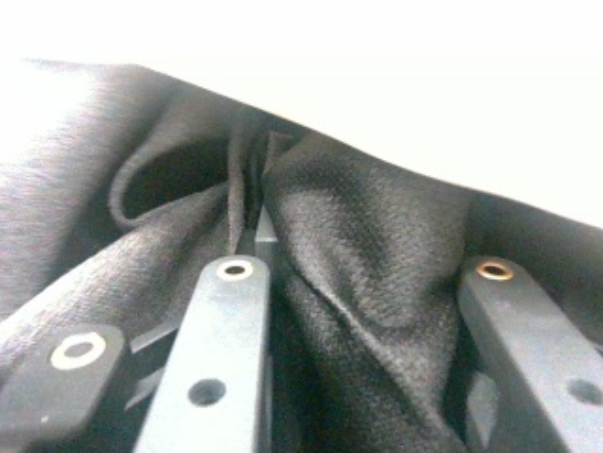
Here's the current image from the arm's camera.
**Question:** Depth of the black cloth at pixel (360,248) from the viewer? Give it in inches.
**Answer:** 3.5

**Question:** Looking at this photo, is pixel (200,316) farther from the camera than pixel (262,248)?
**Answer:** No.

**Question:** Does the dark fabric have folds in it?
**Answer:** Yes, it is folded and creased.

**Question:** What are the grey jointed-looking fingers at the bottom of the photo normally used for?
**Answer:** They are normally used for gripping and holding objects.

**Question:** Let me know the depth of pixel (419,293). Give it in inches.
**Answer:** 3.2

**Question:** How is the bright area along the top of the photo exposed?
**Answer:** It is overexposed, so it looks almost pure white with no detail.

